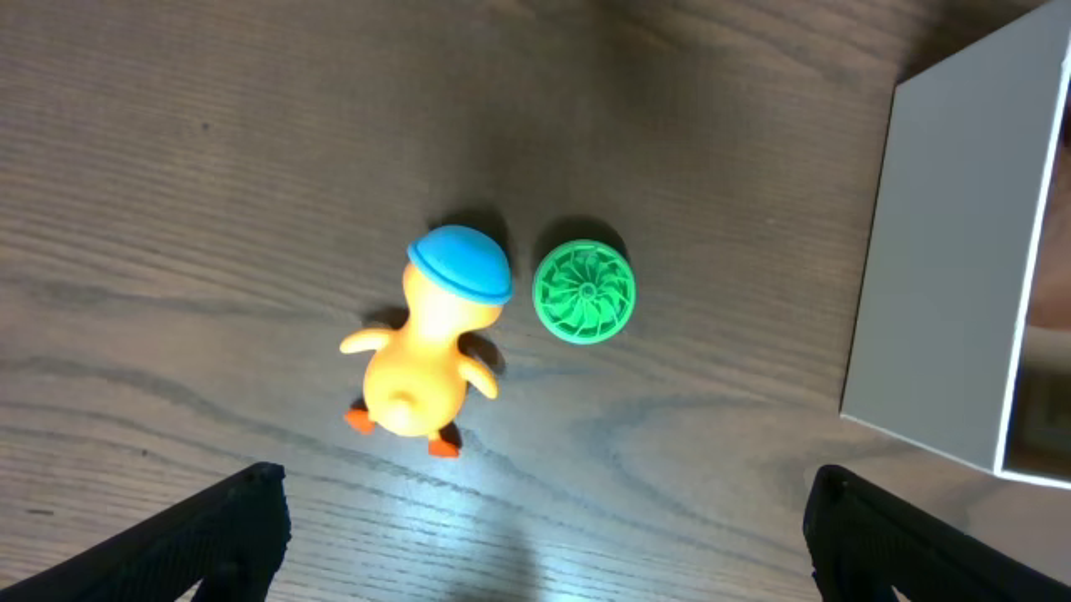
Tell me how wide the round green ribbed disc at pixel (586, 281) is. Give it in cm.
It's about 5.1 cm across.

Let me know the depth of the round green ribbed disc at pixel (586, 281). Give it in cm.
Depth: 26.8 cm.

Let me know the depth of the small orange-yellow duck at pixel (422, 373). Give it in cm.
25.3 cm from the camera.

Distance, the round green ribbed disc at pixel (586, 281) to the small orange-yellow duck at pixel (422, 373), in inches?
Estimated: 3.5 in.

